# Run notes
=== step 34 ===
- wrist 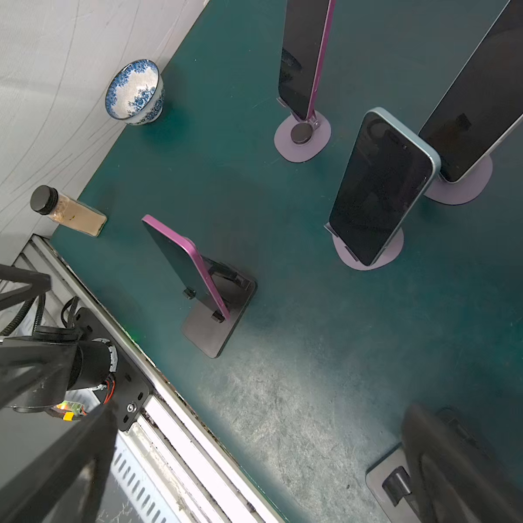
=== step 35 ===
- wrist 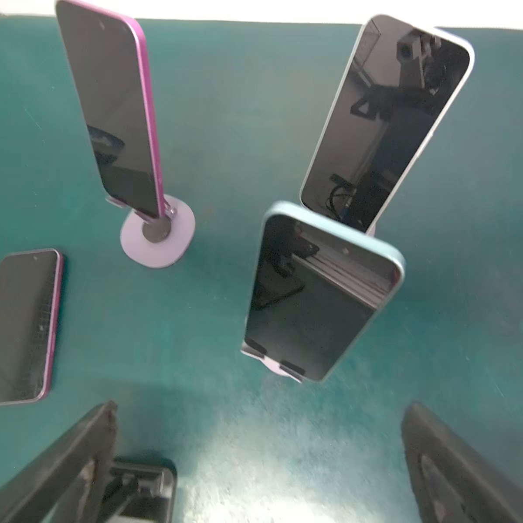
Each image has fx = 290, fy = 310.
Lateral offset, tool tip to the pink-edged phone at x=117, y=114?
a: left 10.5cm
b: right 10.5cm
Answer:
a: left 10.5cm
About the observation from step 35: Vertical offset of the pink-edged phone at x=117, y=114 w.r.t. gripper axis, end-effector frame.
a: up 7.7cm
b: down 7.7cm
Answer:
a: up 7.7cm
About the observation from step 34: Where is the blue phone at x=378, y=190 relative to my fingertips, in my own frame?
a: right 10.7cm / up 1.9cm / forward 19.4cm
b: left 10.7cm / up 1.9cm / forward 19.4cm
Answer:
a: right 10.7cm / up 1.9cm / forward 19.4cm
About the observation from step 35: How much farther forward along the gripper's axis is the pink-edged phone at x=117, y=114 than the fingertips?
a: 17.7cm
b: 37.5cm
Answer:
a: 17.7cm
